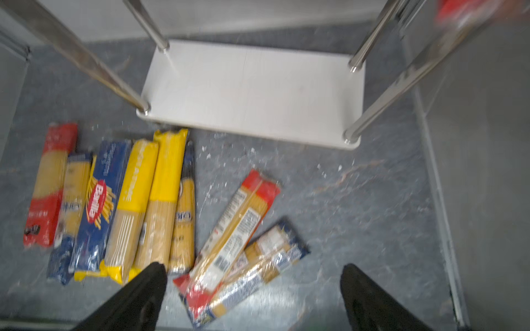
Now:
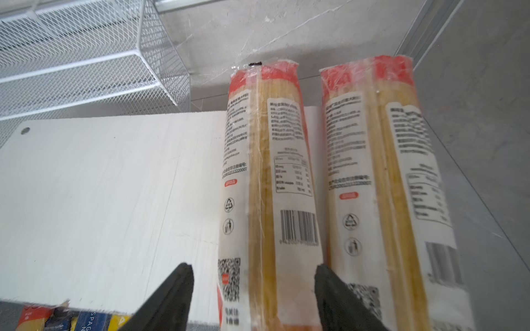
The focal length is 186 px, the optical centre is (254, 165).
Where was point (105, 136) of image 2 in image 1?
out of view
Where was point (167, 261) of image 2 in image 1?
out of view
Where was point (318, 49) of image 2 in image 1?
out of view
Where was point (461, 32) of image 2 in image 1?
out of view
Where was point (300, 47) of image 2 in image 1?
out of view
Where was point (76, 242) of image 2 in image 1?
out of view
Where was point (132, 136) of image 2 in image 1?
out of view
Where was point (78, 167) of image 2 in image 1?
out of view
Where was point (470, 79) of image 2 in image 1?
out of view
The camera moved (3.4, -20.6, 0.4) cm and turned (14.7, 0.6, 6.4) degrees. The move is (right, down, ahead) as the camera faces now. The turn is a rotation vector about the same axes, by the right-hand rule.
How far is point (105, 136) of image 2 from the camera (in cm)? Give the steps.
In image 1: out of view, so can't triangulate
Depth ≈ 23.6 cm
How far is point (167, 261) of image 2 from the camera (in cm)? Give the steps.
In image 1: out of view, so can't triangulate
Depth ≈ 16.2 cm
